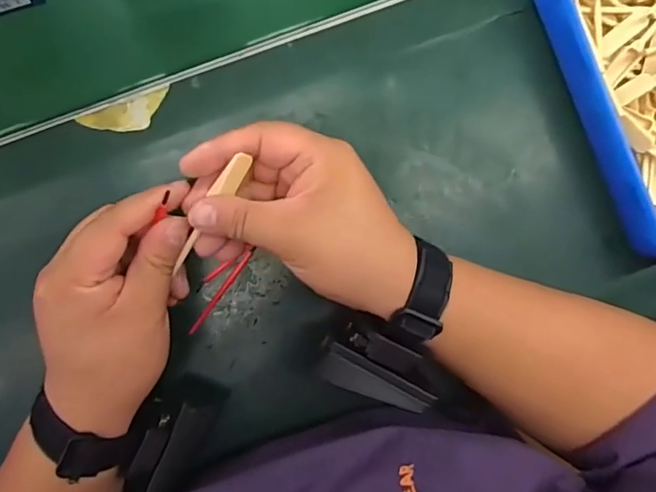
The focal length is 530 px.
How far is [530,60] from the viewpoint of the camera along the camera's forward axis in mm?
390

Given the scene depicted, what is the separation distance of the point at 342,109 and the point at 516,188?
0.139 meters

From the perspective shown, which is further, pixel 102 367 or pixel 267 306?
pixel 267 306

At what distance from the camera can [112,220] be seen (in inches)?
10.78

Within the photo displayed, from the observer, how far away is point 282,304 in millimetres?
391

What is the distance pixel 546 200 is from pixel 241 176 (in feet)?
0.770

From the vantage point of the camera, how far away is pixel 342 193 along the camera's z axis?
28.6cm

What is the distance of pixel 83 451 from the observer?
0.953ft

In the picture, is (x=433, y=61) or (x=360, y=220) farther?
(x=433, y=61)

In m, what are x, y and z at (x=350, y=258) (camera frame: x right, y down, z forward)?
(0.012, 0.006, 0.289)

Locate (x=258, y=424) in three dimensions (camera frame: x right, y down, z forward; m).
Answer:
(-0.049, 0.124, 0.377)

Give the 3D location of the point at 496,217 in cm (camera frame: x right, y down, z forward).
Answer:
(12.2, -2.2, 39.7)

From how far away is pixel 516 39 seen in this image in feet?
1.277

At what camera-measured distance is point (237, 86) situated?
38.1cm

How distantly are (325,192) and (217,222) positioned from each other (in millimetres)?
60

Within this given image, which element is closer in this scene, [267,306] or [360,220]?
[360,220]

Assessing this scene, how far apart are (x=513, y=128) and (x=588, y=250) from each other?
0.346 feet

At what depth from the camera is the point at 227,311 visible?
1.254 feet

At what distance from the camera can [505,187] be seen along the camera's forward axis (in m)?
0.395

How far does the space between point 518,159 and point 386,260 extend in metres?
0.163

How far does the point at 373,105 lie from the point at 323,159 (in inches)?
4.56
